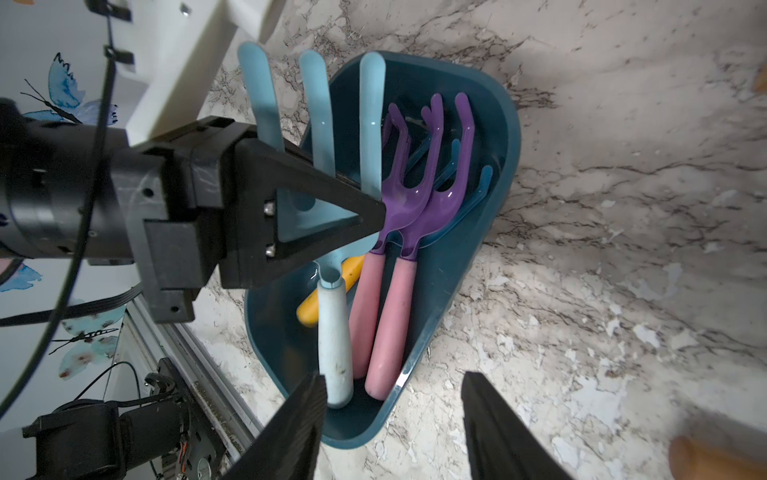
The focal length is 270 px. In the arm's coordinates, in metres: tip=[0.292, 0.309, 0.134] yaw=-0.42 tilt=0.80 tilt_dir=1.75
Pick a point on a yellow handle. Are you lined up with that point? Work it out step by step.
Yellow handle: at (307, 312)
Where the gripper would land if it went straight down: (469, 337)
Gap right in the picture ≈ -0.146 m
Gap up in the picture ≈ 0.011 m
Picture right, in the arm's axes = (cos(yaw), sin(yaw)) = (cos(-0.42), sin(-0.42)) = (0.913, -0.408)
Picture up, in the arm's axes = (-sin(yaw), cos(yaw)) = (0.408, 0.913)
Move = gap right × picture right + gap up × picture up = -0.146 × (0.913, -0.408) + 0.011 × (0.408, 0.913) = (-0.129, 0.070) m
Goal = tip + move = (0.292, 0.309) + (-0.129, 0.070) = (0.163, 0.379) m
Length of the move = √((-0.129)² + 0.070²) = 0.147 m
Lined up (within 0.02 m)? 0.147 ≥ 0.02, so no
